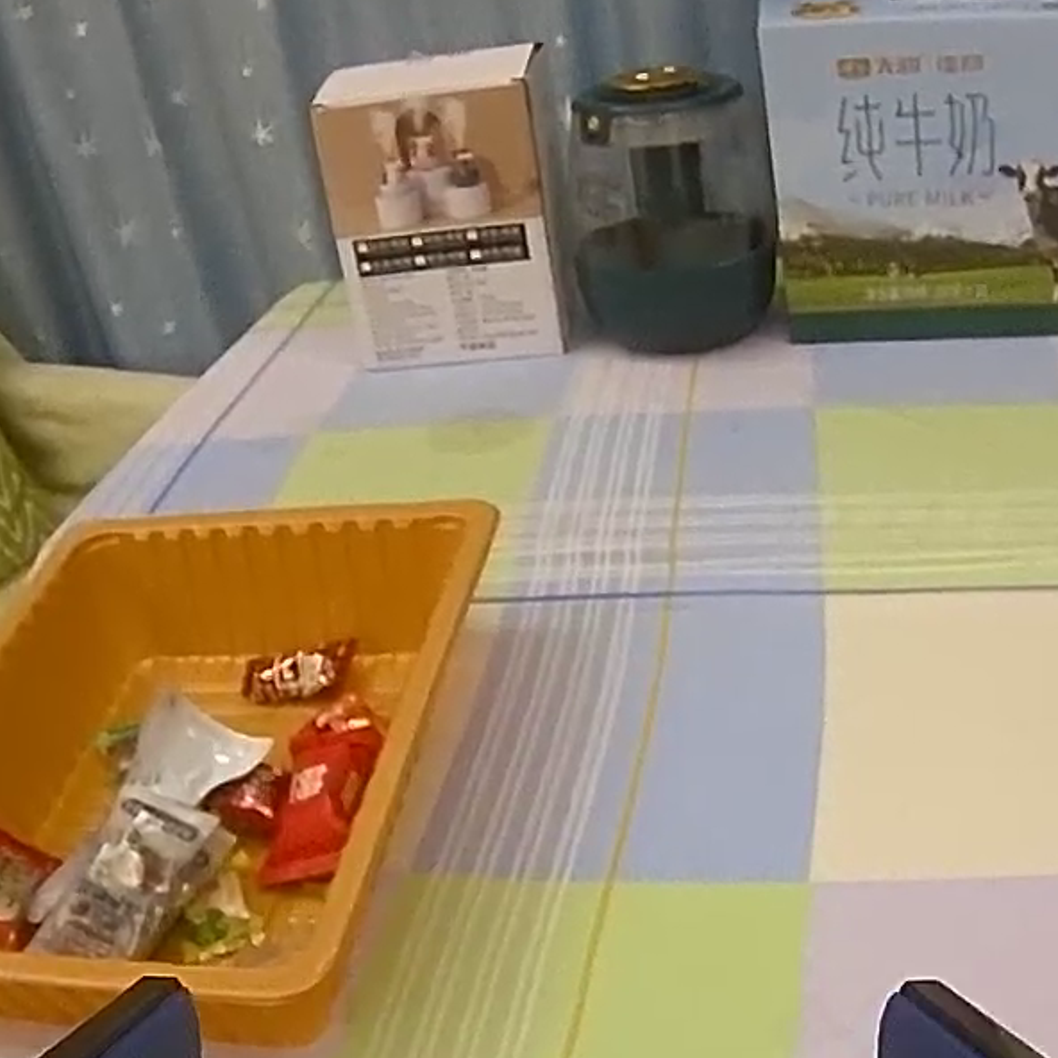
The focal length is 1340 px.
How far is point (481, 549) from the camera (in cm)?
54.9
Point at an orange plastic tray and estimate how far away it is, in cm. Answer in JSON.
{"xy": [161, 601], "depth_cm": 61.9}
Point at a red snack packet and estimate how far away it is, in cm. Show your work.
Location: (310, 674)
Edge pixels: (244, 687), (351, 664)
Apparent size = √((351 - 244)² + (687 - 664)²) = 109 px
Real size ≈ 5.0 cm
Depth = focal length × real size / apparent size = 1340 × 5.0 / 109 = 61.5 cm
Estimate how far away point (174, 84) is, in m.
1.329
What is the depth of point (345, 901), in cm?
40.0
